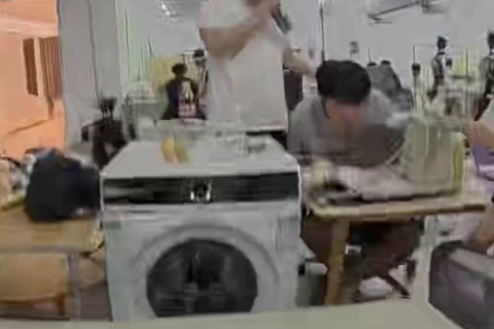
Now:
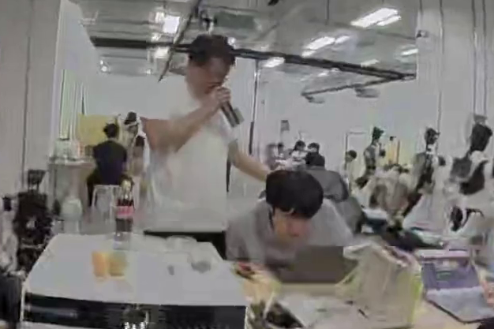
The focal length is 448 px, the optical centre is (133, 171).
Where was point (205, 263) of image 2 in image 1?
[262, 145]
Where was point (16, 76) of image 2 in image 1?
[81, 27]
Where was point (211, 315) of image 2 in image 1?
[268, 185]
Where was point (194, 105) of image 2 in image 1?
[246, 13]
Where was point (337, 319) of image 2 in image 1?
[385, 184]
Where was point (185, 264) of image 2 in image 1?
[243, 144]
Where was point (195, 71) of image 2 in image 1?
out of view
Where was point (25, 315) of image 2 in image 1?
[105, 201]
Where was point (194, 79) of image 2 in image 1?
out of view
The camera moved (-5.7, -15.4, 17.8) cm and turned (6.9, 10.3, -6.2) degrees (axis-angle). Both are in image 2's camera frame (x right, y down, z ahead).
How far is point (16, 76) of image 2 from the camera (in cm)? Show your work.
Same point in image 1: (81, 27)
Lens distortion: too large to triangulate
Depth by eye ~ 585.0 cm
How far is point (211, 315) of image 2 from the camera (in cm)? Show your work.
Same point in image 1: (268, 185)
Lens distortion: too large to triangulate
Depth by eye ~ 109.3 cm
